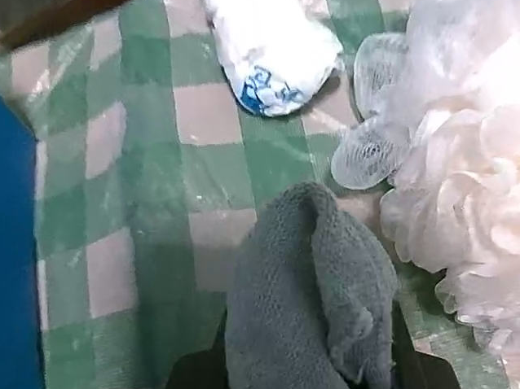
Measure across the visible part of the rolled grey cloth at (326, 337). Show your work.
Real span ≈ 3.0 cm
Edge pixels: (223, 334), (393, 340)
Span in pixels = √((393 − 223)² + (340 − 334)²) = 170 px
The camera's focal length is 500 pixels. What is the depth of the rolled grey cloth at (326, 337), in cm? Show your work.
Distance from the camera = focal length × real span / span in pixels = 500 × 3.0 / 170 = 8.8 cm
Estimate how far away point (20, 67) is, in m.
0.265
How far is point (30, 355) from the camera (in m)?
0.187
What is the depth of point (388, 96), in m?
0.187
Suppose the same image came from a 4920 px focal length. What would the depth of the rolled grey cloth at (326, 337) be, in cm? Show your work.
Distance from the camera = focal length × real span / span in pixels = 4920 × 3.0 / 170 = 86.8 cm
